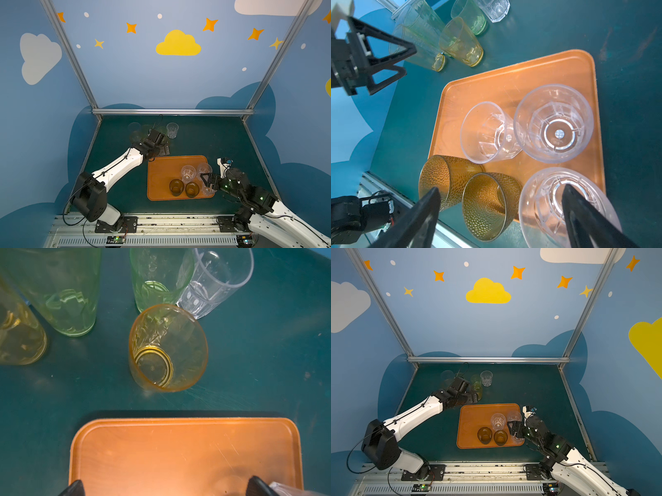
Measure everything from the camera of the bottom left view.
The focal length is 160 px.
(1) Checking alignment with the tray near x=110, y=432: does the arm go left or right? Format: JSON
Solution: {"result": "left"}
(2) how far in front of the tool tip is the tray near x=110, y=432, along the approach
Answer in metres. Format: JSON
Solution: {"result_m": 0.114}
